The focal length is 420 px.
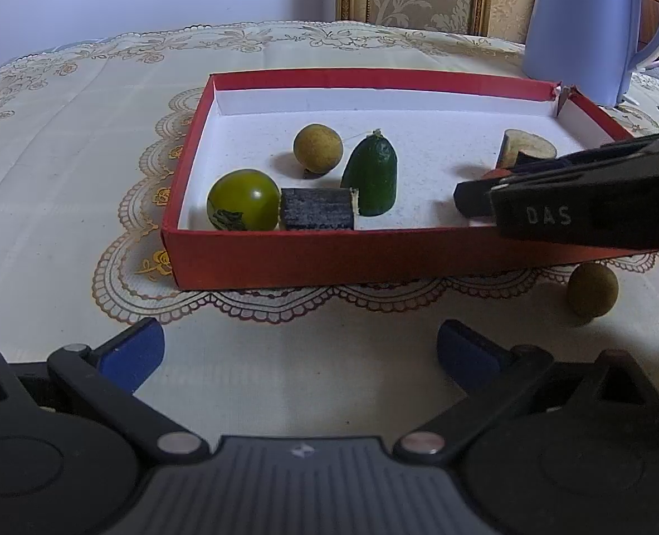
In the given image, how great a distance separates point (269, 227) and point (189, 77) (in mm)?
276

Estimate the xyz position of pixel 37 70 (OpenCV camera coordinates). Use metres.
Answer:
(-0.398, -0.259, 0.413)

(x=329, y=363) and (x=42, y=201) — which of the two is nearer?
(x=329, y=363)

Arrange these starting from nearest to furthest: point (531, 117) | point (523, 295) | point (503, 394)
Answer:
1. point (503, 394)
2. point (523, 295)
3. point (531, 117)

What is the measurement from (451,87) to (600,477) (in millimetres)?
314

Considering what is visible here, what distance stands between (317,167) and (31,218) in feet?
0.567

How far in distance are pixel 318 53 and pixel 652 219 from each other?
1.377ft

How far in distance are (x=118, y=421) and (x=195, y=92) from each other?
338 millimetres

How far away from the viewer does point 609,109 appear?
392mm

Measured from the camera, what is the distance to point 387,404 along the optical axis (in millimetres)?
137

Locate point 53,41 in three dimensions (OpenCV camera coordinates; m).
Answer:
(-0.605, -0.484, 0.661)

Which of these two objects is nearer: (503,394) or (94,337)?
(503,394)

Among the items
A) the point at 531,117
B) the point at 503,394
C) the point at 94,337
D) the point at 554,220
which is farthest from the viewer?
the point at 531,117

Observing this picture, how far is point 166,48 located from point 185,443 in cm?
51.7

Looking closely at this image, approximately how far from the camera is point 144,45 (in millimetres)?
467

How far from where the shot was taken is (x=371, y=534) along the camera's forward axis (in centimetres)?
4.6

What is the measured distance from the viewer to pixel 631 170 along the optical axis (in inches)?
3.93

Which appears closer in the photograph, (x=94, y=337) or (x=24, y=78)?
(x=94, y=337)

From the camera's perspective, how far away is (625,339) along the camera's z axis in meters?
0.156

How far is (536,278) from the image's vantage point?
18.4cm

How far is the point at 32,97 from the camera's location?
0.343m

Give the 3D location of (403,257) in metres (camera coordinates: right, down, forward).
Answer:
(0.030, -0.004, 0.164)

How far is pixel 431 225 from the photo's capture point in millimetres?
206
